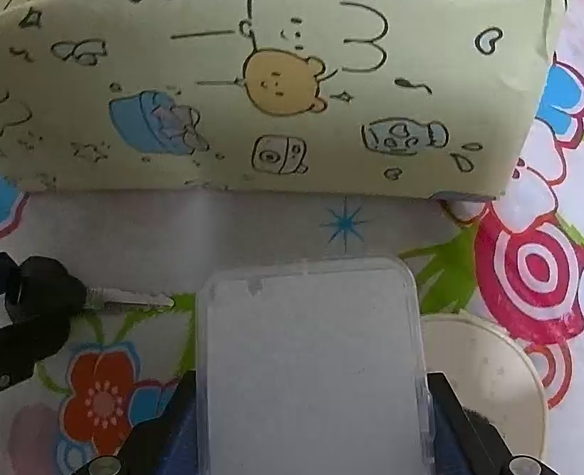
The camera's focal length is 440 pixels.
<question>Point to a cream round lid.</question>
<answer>(x=490, y=382)</answer>
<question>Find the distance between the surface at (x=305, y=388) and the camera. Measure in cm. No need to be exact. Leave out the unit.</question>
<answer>10</answer>
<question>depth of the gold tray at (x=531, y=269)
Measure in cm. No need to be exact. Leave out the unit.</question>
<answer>Not visible</answer>
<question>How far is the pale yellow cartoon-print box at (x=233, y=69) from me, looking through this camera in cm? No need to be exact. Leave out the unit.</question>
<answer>10</answer>
